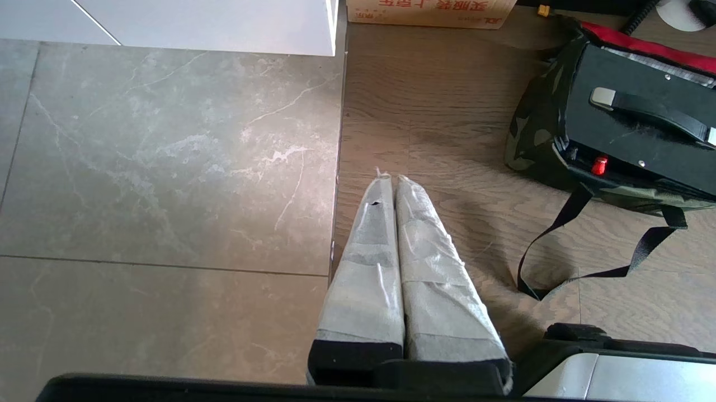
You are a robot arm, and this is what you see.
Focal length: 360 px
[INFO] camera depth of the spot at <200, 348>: 615 mm.
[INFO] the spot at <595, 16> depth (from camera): 725 mm.
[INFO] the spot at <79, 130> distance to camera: 685 mm.
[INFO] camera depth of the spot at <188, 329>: 620 mm.
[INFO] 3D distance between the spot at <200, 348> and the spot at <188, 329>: 39 mm.
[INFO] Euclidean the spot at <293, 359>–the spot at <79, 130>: 590 mm.
